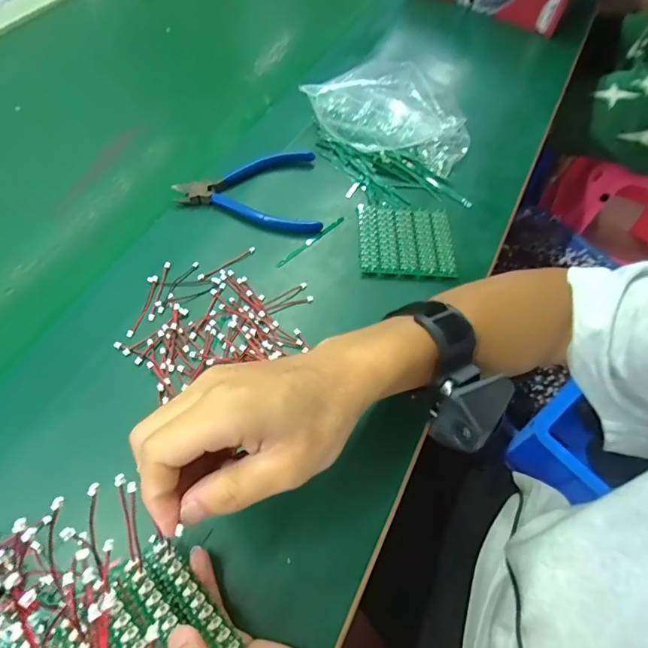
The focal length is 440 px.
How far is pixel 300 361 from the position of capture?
23.5 centimetres

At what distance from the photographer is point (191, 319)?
36.3cm

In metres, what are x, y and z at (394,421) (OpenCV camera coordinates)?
(0.049, 0.068, 0.306)

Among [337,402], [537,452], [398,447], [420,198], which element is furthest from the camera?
[537,452]

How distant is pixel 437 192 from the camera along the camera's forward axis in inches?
18.47

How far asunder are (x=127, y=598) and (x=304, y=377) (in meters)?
0.15

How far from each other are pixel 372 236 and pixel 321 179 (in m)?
0.10

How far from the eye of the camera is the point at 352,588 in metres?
0.28

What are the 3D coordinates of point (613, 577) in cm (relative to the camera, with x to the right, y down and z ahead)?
(20.1, 17.7, 30.6)

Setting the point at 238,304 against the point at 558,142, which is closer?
the point at 238,304

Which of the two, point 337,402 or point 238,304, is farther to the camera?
point 238,304

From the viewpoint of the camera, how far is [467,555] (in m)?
0.47

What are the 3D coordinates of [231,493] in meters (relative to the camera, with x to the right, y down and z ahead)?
(-0.043, 0.079, 0.204)

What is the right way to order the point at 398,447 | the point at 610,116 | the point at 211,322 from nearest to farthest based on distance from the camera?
the point at 398,447, the point at 211,322, the point at 610,116

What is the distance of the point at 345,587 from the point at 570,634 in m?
0.19

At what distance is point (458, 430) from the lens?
0.25 metres

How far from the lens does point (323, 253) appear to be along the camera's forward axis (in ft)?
1.34

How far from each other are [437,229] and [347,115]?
19.3 centimetres

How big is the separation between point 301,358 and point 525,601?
29.1 cm

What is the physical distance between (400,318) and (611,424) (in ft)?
0.70

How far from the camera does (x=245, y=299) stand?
0.38 m

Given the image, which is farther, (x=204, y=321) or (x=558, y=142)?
(x=558, y=142)

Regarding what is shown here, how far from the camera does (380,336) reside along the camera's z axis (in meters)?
0.26
